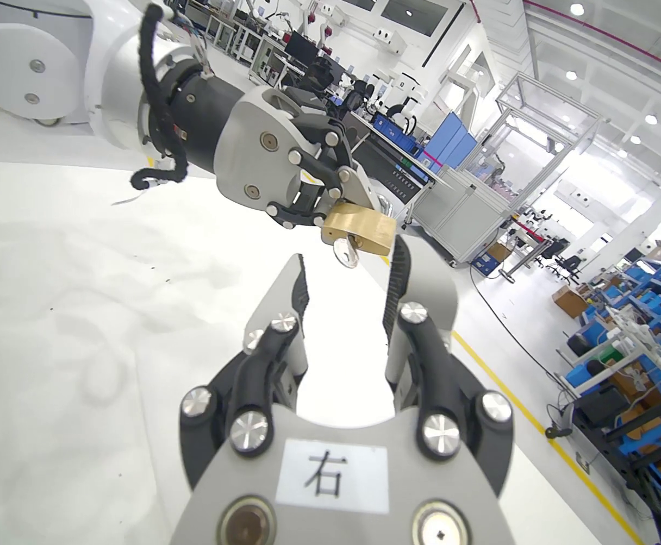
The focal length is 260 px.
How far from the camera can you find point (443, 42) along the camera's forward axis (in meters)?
4.690

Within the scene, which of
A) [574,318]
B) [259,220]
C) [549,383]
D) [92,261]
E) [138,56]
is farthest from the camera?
[574,318]

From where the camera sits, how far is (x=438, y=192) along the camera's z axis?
2.998m

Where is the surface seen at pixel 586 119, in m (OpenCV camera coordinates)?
(2.676, -1.591, 2.351)

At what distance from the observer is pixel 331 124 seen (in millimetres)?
154

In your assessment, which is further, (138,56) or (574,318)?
(574,318)

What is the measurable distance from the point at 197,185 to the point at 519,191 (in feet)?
10.804

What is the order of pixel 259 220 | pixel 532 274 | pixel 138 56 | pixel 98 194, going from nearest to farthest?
pixel 138 56
pixel 98 194
pixel 259 220
pixel 532 274

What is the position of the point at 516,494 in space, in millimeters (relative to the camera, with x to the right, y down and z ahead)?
(242, 290, 318)

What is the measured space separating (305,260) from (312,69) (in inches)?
191.79

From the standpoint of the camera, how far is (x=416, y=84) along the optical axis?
139.93 inches

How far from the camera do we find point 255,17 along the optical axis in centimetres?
433.0

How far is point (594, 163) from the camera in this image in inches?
176.05

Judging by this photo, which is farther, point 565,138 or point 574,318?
point 574,318

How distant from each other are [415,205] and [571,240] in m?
4.333

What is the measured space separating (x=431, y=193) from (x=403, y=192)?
41.9 cm

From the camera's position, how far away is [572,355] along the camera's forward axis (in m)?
2.839

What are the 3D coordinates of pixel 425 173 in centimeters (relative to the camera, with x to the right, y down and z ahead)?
(104.9, -106.9, 270.2)

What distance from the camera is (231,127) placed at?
0.145 meters

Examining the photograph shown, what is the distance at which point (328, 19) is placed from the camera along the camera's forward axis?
5.190 metres

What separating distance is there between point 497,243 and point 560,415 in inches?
78.24

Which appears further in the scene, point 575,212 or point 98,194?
point 575,212

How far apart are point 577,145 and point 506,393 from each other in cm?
244.0
